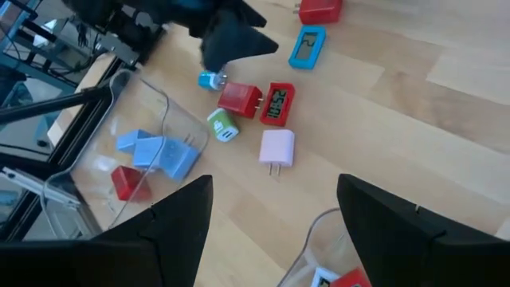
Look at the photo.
<question>Looking at this image, if the gripper moves 20 cm forward, will the fingertips travel beyond the small red-framed digital clock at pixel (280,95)?</question>
<answer>No.</answer>
<question>Say right or left: where are the gripper jaws relative to the red block at pixel (237,100) in the photo?</question>
<answer>Right.</answer>
<question>In which horizontal direction must the blue block at pixel (126,140) be translated to be centred in the frame?</question>
<answer>Right.</answer>
<question>Would the gripper have to move left to line up with the small red-framed digital clock?</question>
<answer>No.</answer>
